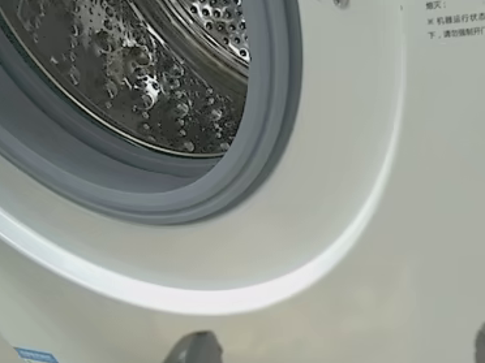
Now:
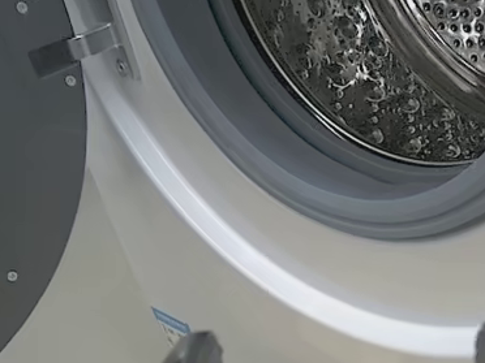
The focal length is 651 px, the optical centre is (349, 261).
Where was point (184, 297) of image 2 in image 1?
[41, 326]
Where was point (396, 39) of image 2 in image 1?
[189, 59]
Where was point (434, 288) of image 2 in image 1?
[244, 253]
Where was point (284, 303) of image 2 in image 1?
[128, 304]
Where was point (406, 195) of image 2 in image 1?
[197, 180]
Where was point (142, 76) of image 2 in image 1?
out of view
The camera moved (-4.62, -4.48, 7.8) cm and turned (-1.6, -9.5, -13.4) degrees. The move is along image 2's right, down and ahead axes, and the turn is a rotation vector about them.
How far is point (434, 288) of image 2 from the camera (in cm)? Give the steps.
Match in image 1: (244, 253)
Lens distortion: small
With the camera's turn undone = (244, 253) rotated by (1.6, 9.5, 13.4) degrees = (359, 224)
Disparity in x = 359 - 434 = -75 px
Pixels from centre = 359 - 349 = 10 px
Depth = (focal length * move right - pixels from centre * move ahead) / disparity = (651 * (-4.62) - 10 * 7.8) / (-75) = (-3007.62 - 78) / (-75) = -3085.62 / (-75) = 41.1 cm
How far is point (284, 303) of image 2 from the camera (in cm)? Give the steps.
Match in image 1: (128, 304)
Lens distortion: small
With the camera's turn undone = (128, 304) rotated by (1.6, 9.5, 13.4) degrees = (240, 247)
Disparity in y = 247 - 303 = -56 px
Pixels from centre = 247 - 261 = -14 px
Depth = (focal length * move down - pixels from centre * move ahead) / disparity = (651 * (-4.48) - (-14) * 7.8) / (-56) = (-2916.48 - (-109.2)) / (-56) = -2807.28 / (-56) = 50.1 cm
